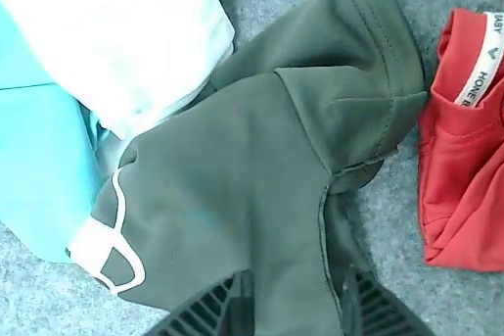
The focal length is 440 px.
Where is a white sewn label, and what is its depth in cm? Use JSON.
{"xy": [498, 21], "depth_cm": 20.4}
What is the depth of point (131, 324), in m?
0.27
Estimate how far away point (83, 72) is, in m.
0.20
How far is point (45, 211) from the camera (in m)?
0.23
